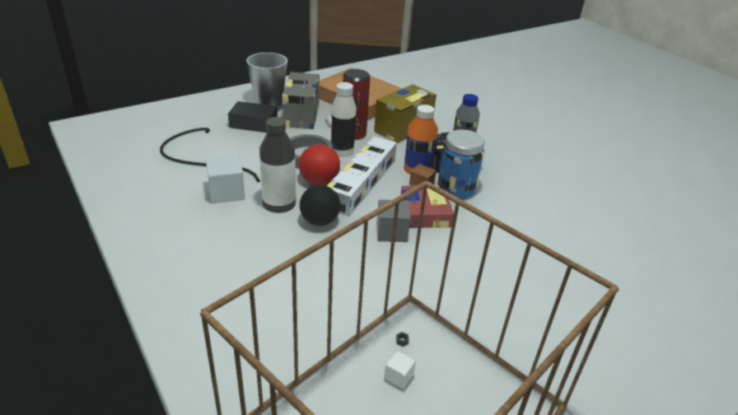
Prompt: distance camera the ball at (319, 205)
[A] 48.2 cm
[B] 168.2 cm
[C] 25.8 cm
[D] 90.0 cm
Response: D

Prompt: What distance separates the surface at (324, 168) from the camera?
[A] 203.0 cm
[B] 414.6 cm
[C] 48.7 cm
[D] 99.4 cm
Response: D

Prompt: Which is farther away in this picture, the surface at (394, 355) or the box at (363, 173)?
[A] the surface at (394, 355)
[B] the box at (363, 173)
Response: B

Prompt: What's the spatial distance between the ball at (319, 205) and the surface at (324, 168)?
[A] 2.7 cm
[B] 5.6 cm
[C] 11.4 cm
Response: C

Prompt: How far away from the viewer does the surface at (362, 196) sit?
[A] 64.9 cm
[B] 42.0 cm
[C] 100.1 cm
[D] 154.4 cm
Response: C

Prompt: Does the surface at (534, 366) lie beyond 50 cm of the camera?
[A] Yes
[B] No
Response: A

